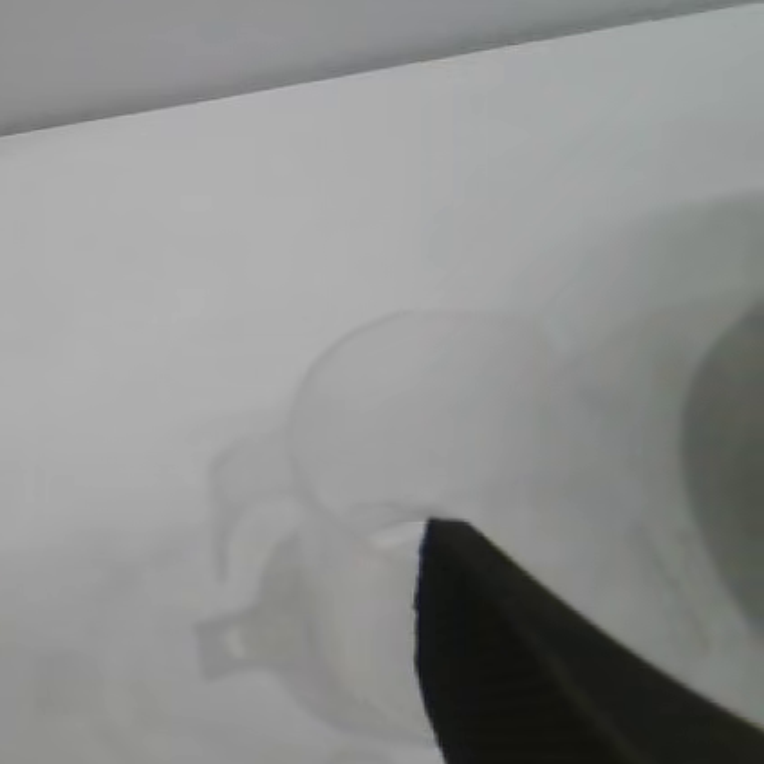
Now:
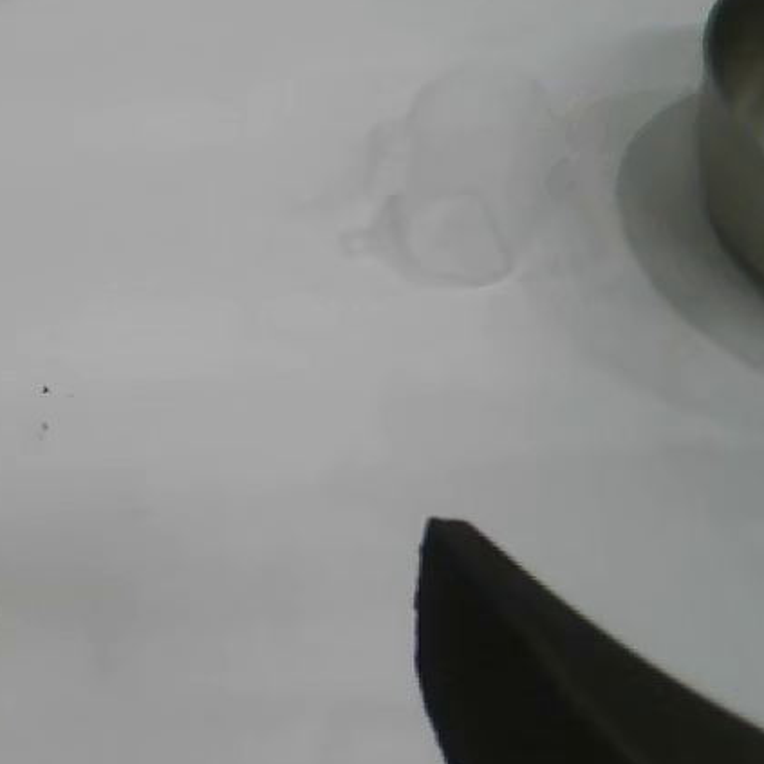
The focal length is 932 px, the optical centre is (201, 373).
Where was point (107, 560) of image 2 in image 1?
out of view
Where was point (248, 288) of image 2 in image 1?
out of view
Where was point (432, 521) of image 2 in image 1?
on the gripper
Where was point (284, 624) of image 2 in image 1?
out of view
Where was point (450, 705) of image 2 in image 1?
on the gripper
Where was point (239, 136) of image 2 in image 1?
[30, 459]
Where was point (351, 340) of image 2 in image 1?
out of view
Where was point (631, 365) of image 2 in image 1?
out of view
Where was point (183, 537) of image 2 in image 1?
out of view
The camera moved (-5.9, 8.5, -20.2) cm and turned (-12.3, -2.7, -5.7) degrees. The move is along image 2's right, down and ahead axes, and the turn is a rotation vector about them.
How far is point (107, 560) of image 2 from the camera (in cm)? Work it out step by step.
Same point in image 1: out of view, so can't triangulate
Depth ≈ 36.2 cm
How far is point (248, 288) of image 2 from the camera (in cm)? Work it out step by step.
Same point in image 1: out of view, so can't triangulate
Depth ≈ 43.5 cm
